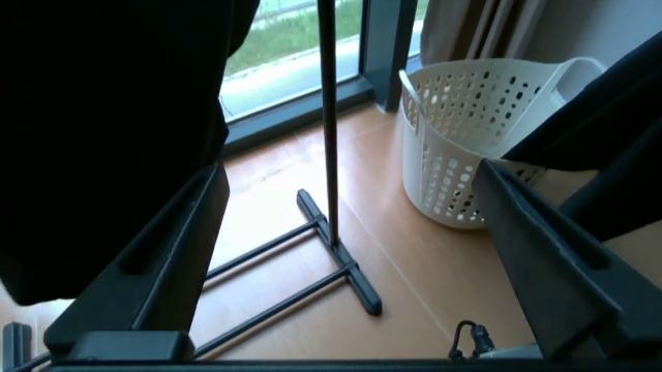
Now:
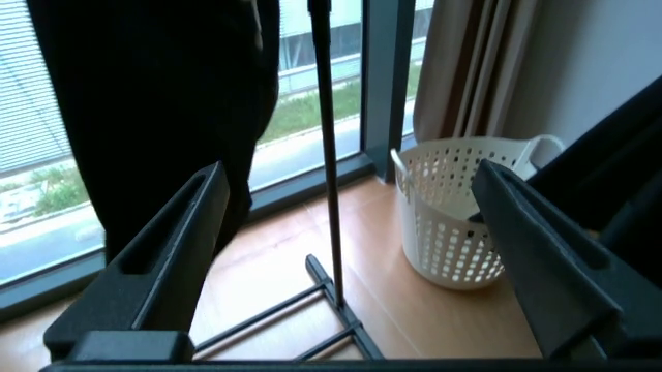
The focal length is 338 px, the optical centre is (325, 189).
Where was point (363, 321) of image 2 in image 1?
[359, 261]
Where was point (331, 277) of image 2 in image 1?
[325, 214]
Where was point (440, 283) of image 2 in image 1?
[442, 222]
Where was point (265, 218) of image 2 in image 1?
[252, 149]
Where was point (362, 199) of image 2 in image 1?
[359, 129]
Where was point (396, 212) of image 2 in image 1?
[396, 144]
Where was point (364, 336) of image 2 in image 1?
[360, 276]
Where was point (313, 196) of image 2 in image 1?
[305, 125]
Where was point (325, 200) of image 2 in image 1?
[319, 129]
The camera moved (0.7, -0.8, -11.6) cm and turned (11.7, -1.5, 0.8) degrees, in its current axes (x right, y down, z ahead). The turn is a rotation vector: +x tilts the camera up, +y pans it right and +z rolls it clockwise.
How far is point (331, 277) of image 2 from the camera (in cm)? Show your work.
Same point in image 1: (325, 214)
Lens distortion: small
Without the rotation = (325, 214) rotated by (-11.7, 1.5, -0.8) degrees = (335, 285)
Disparity in y = 285 − 277 = 8 px, too small to triangulate
Depth by eye ≈ 108.6 cm
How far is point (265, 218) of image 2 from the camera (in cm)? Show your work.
Same point in image 1: (252, 149)
Lens distortion: small
Without the rotation = (252, 149) rotated by (-11.7, 1.5, -0.8) degrees = (261, 219)
Disparity in x = 261 − 265 = -4 px, too small to triangulate
Depth by eye ≈ 130.8 cm
